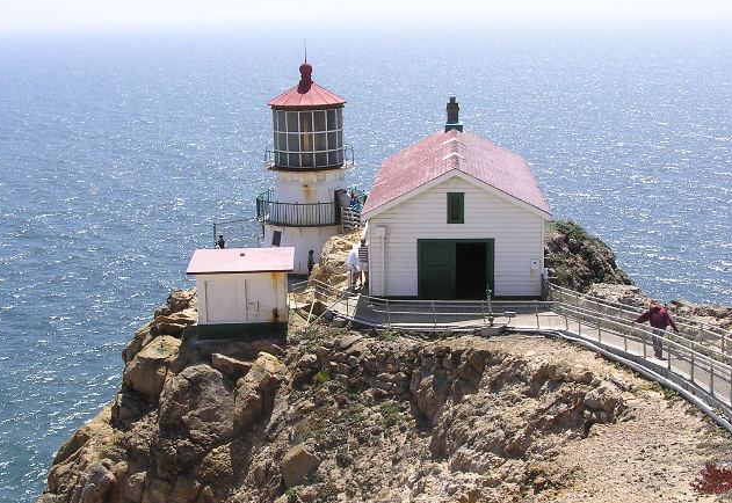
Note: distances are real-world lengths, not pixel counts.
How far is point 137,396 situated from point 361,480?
803 centimetres

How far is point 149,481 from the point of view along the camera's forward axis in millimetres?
31256

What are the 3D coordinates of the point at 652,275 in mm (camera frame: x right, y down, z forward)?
(14817, 1232, 64009)

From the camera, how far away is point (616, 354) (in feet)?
94.1

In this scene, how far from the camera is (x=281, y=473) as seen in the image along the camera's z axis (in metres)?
29.4

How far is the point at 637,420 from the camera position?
25066mm

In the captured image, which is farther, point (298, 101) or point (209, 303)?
point (298, 101)

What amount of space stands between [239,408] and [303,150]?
13.8m

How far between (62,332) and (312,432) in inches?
1216

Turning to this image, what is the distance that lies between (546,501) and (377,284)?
1271 cm

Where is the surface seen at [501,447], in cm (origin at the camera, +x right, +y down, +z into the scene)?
(291, 421, 2640)

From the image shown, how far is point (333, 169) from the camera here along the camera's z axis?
4333 cm

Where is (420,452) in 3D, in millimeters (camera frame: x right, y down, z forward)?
(1258, 4646, 28433)

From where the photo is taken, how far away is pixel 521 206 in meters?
34.0

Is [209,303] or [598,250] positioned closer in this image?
[209,303]

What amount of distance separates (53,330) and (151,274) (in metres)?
9.64

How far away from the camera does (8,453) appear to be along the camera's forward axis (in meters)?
45.1

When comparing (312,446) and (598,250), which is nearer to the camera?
(312,446)

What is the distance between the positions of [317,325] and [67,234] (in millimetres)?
47539

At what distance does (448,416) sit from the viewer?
28515 mm

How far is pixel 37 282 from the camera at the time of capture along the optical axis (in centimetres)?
6619
